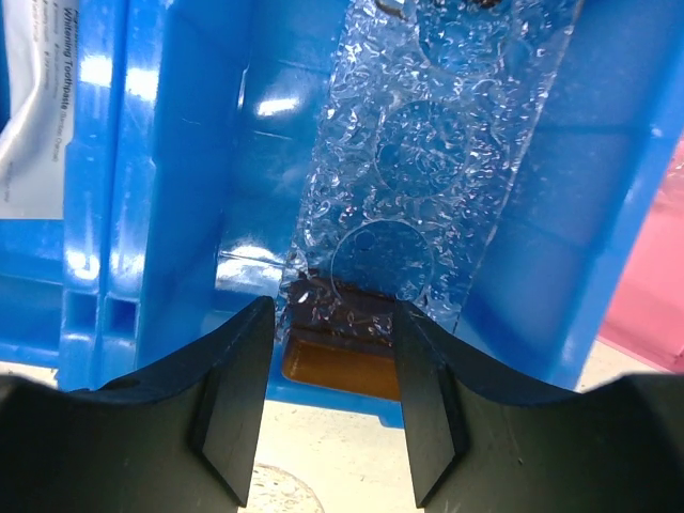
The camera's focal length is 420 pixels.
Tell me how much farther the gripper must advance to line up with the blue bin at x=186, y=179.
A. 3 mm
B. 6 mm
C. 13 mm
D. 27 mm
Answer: D
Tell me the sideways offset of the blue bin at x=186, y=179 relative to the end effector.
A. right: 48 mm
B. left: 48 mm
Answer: B
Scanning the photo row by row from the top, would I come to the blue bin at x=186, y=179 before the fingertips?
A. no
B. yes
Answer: B
